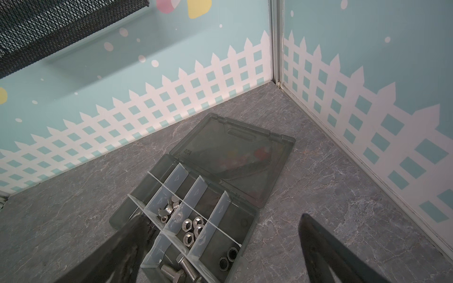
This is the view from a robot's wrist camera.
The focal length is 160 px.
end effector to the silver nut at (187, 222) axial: 17.8 cm
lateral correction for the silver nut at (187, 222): Left
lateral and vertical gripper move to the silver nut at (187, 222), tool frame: 7.7 cm to the left, 24.0 cm down
